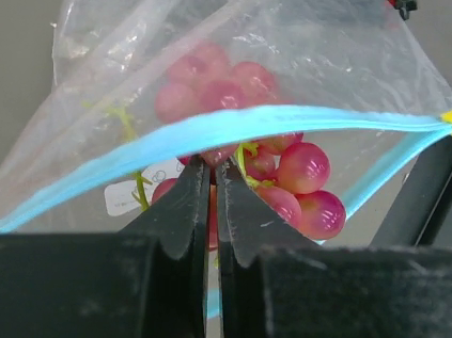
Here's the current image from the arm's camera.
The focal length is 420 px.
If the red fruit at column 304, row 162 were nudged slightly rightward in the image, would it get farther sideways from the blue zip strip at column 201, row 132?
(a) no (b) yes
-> b
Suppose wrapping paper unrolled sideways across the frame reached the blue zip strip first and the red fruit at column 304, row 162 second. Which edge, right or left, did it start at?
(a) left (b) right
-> a
